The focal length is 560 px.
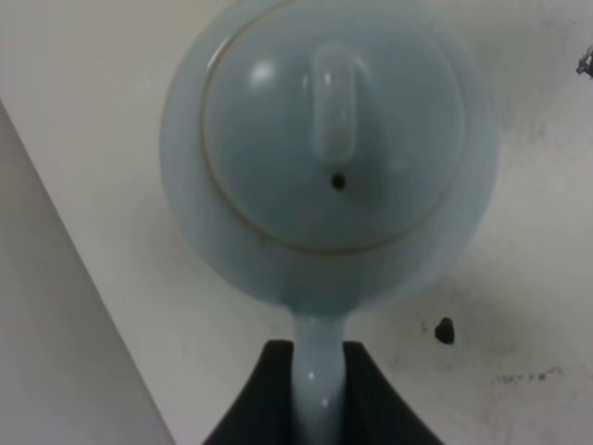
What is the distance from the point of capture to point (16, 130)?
320 mm

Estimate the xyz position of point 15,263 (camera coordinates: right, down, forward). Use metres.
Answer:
(-0.175, 0.023, 0.346)

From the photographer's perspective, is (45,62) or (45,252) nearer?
(45,62)

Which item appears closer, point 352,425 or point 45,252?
point 352,425

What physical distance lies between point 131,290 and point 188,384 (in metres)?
0.061

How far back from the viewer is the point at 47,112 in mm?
301

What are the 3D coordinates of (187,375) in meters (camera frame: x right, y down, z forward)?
(-0.064, 0.083, 0.315)

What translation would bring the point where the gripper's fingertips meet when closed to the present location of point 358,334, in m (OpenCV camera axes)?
(0.021, 0.017, 0.124)

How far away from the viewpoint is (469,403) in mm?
231

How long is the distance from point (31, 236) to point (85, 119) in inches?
4.12

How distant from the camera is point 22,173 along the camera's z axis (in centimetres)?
33.6

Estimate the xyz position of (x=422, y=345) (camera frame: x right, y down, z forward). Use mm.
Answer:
(50, 49, 233)

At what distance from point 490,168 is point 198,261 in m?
0.149

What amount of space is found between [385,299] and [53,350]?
23.1 cm

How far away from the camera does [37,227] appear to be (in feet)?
1.138

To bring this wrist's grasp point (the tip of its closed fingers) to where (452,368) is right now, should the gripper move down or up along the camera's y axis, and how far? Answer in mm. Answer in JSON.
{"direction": "down", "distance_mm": 27}

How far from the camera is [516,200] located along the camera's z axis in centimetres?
19.5

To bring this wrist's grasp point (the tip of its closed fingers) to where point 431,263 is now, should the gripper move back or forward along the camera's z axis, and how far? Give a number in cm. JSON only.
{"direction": "forward", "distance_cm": 9.0}

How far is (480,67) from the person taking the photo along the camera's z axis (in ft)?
0.616

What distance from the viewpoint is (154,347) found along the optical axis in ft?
1.054

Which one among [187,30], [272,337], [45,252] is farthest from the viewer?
[45,252]

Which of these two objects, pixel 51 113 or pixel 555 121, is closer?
pixel 555 121

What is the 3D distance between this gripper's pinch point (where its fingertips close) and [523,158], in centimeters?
11.0

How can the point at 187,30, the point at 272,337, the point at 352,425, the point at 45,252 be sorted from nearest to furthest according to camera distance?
the point at 352,425 → the point at 187,30 → the point at 272,337 → the point at 45,252

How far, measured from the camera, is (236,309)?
0.279 metres

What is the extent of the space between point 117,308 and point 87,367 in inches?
2.35

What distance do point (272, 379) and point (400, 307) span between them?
0.456ft
